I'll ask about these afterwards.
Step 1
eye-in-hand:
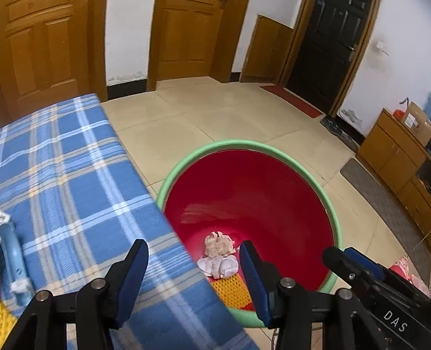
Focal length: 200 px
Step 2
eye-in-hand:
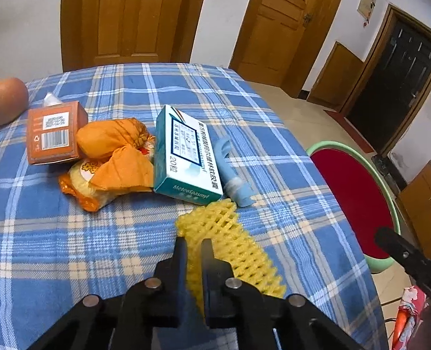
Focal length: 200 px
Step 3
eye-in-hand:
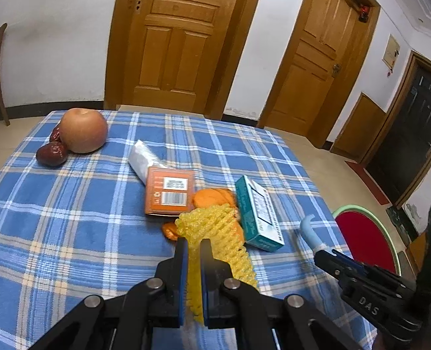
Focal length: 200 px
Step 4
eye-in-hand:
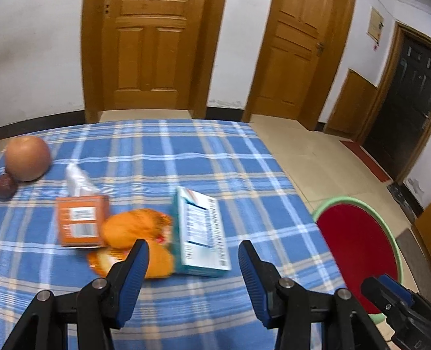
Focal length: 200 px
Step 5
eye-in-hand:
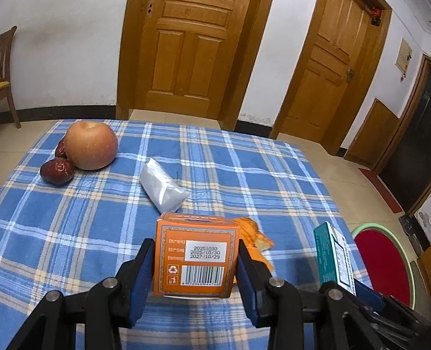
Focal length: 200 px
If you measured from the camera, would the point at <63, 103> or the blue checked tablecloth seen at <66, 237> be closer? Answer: the blue checked tablecloth seen at <66, 237>
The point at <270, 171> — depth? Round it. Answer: roughly 34 cm
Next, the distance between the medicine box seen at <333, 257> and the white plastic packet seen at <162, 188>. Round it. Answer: roughly 18 cm
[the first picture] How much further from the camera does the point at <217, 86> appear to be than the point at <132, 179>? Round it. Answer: roughly 176 cm
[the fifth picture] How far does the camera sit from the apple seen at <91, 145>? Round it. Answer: roughly 21 cm
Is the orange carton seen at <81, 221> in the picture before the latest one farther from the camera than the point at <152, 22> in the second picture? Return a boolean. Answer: false
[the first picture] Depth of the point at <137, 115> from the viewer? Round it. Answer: roughly 129 cm
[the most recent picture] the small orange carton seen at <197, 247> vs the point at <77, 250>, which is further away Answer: the point at <77, 250>
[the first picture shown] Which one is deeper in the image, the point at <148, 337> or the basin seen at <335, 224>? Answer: the basin seen at <335, 224>
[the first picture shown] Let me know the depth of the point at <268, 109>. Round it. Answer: roughly 183 cm
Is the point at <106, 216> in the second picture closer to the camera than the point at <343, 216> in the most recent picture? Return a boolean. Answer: true
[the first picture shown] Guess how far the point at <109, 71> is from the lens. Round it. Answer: roughly 121 cm
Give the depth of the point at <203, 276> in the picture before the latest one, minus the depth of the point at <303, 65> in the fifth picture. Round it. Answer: -122 cm
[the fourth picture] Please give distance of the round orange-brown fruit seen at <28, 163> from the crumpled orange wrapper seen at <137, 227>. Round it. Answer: roughly 20 cm
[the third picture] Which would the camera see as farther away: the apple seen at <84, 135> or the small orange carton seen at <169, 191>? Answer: the apple
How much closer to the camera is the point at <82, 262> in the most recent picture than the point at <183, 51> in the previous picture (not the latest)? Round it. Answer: 127 cm
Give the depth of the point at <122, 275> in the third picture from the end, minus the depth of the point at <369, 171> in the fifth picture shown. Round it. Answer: -204 cm
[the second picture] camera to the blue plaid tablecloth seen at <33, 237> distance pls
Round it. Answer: roughly 10 cm
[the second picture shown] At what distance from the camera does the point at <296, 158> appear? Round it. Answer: roughly 24 cm
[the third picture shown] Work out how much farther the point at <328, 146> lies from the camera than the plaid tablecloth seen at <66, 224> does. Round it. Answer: roughly 204 cm
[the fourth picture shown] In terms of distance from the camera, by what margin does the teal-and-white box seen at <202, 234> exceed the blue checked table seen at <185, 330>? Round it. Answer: roughly 5 cm
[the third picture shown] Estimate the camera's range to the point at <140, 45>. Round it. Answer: roughly 131 cm
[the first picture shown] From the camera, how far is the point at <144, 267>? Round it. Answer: roughly 10 cm
